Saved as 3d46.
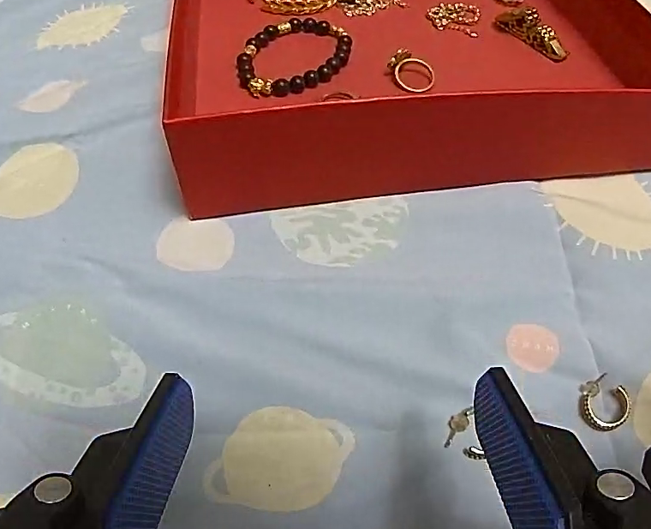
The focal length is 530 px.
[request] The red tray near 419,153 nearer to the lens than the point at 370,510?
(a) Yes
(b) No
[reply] b
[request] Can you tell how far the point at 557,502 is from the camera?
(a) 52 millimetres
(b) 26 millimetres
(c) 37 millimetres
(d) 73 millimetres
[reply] d
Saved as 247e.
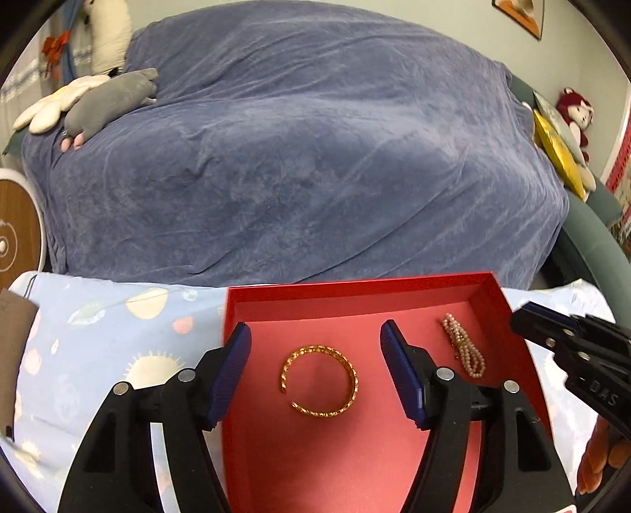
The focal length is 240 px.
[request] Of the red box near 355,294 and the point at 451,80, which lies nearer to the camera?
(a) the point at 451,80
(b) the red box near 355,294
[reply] b
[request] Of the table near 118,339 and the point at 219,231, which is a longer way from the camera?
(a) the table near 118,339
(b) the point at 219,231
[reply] b
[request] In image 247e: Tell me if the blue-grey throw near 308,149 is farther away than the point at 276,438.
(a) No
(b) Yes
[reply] b
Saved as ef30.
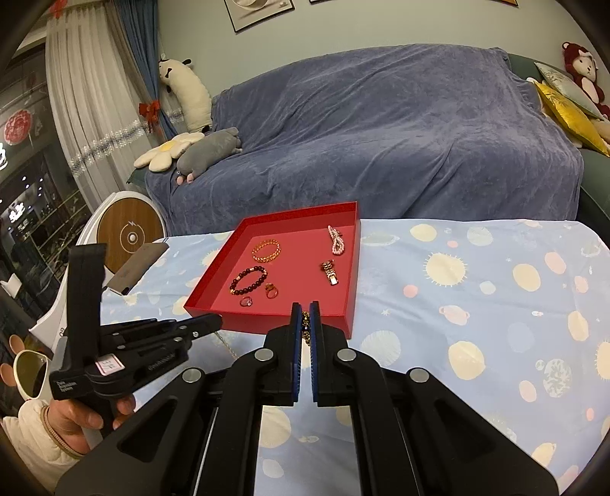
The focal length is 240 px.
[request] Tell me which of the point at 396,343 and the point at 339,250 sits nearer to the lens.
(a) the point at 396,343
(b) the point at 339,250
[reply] a
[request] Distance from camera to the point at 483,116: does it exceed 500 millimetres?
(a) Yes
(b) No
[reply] a
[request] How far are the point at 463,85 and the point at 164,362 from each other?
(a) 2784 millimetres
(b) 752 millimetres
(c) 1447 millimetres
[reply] c
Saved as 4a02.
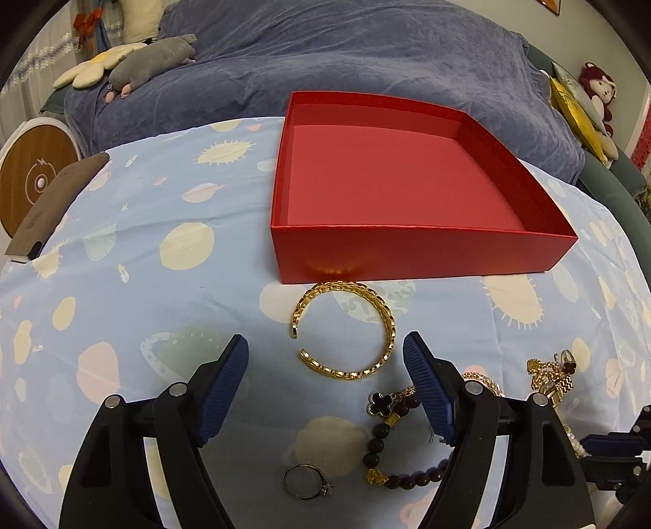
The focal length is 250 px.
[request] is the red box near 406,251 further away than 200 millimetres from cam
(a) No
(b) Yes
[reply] a
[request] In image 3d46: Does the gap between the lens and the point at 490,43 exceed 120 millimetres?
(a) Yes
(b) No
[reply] a
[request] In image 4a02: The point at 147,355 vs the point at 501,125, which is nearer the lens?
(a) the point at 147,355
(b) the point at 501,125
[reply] a
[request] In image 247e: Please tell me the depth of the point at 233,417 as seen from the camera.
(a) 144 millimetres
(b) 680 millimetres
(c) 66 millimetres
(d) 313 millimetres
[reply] a
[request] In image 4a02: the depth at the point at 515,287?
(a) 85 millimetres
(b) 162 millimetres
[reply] b
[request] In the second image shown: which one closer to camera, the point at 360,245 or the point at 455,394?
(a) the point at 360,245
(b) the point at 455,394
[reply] b
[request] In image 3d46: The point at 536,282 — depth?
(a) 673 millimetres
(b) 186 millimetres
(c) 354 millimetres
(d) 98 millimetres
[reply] b
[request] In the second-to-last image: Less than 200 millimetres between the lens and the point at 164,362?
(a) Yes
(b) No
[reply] a
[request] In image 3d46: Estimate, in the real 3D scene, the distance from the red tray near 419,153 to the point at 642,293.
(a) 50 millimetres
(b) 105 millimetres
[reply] b
